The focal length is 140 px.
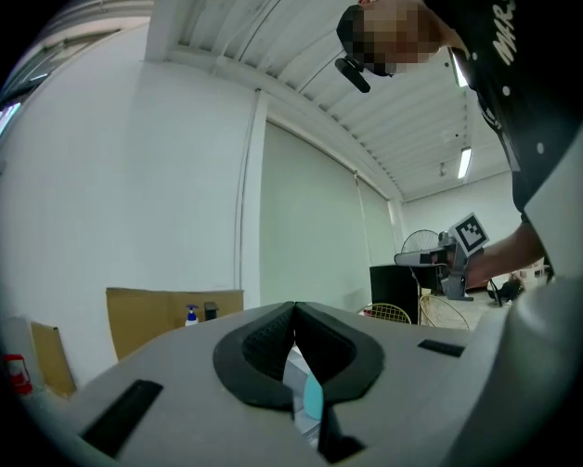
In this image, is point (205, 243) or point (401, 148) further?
point (401, 148)

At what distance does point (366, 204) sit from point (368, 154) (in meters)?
0.909

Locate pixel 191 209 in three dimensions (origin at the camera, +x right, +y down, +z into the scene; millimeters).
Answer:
(-479, -115, 585)

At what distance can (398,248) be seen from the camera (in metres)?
2.976

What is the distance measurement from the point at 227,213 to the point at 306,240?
72.9 centimetres

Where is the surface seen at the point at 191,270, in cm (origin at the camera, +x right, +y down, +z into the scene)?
(-44.5, 16.7, 53.9)

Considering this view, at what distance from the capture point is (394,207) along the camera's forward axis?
10.402ft

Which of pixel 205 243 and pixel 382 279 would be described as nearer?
pixel 205 243

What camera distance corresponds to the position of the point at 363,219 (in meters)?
2.040

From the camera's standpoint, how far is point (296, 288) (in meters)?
1.067

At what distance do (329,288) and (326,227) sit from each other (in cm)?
60.9

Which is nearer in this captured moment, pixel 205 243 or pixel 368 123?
pixel 205 243

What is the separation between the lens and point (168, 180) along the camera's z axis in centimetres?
52.7

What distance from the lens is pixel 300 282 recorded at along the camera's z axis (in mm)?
1098

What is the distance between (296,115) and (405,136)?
6.092 ft

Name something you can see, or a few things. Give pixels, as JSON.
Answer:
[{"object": "teal bottle", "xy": [313, 402]}]

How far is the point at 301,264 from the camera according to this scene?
3.733 ft

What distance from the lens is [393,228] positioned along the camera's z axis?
3125mm
